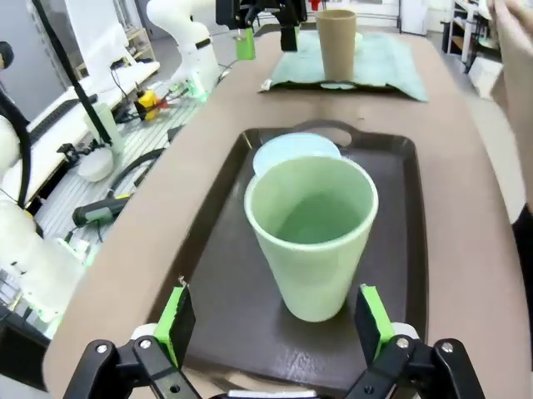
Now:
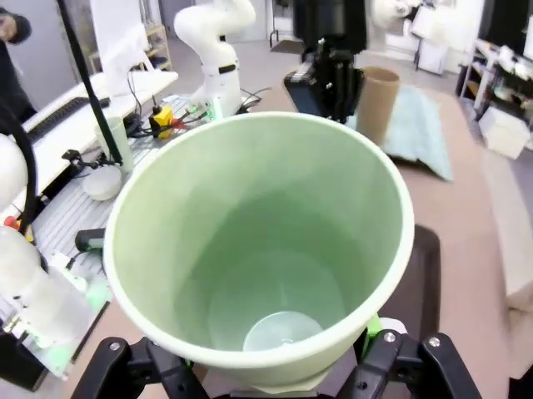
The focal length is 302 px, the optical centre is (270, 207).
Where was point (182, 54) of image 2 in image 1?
[166, 52]
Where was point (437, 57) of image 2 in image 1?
[419, 18]
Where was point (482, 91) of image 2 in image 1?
[467, 43]
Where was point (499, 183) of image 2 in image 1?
[497, 129]
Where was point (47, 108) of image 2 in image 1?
[40, 115]
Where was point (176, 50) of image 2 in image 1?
[160, 50]
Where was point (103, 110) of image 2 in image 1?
[92, 104]
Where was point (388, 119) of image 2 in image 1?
[351, 52]
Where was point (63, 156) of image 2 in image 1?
[58, 150]
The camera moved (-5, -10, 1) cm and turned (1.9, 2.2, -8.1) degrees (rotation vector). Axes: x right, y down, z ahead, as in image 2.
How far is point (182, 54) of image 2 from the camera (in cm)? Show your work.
Match in image 1: (166, 52)
Lens distortion: too large to triangulate
Depth by eye ≈ 380.9 cm
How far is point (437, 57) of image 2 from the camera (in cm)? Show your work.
Match in image 1: (419, 18)
Lens distortion: too large to triangulate
Depth by eye ≈ 319.3 cm
